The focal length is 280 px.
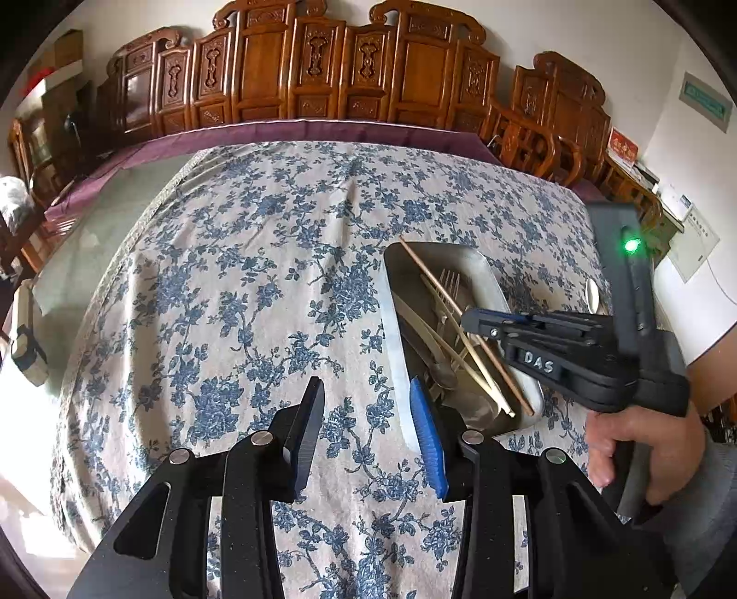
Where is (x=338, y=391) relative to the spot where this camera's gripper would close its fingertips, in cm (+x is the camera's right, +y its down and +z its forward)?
(-2.7, 3.6, 12.1)

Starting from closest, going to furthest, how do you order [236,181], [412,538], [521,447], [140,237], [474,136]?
[412,538] → [521,447] → [140,237] → [236,181] → [474,136]

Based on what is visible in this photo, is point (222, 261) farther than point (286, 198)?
No

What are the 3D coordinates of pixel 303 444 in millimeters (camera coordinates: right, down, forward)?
(-22, 45, 87)

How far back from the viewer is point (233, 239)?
1.152 ft

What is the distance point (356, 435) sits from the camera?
230 millimetres

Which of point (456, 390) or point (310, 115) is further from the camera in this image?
point (310, 115)

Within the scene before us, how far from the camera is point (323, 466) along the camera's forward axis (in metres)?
0.210

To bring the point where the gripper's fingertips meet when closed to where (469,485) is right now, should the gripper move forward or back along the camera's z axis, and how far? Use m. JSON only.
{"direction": "back", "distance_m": 0.063}

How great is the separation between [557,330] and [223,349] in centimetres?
30.5

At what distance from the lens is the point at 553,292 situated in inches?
14.38

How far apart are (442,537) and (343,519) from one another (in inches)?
3.40

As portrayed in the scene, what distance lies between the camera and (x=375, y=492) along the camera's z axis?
20.2 cm

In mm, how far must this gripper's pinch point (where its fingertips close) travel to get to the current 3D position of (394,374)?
124

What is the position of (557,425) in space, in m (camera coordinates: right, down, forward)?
(0.210, 0.125, 0.246)

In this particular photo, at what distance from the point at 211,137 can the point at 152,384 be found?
1081 millimetres

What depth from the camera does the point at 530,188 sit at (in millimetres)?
581

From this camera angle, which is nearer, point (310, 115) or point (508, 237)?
point (508, 237)

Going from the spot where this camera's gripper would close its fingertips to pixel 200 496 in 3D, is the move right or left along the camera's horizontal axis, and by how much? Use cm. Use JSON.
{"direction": "left", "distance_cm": 5.0}

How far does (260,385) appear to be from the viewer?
24.5cm

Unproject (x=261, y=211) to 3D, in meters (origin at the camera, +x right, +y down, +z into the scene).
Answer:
(-0.162, -0.155, 0.389)

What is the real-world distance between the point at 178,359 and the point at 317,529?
213 mm

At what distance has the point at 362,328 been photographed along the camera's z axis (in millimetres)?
293

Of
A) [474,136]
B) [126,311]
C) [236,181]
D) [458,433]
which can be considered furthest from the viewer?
[474,136]

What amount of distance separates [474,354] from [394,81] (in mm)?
1227

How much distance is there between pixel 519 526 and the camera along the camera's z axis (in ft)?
0.598

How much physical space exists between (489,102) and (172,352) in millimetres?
1448
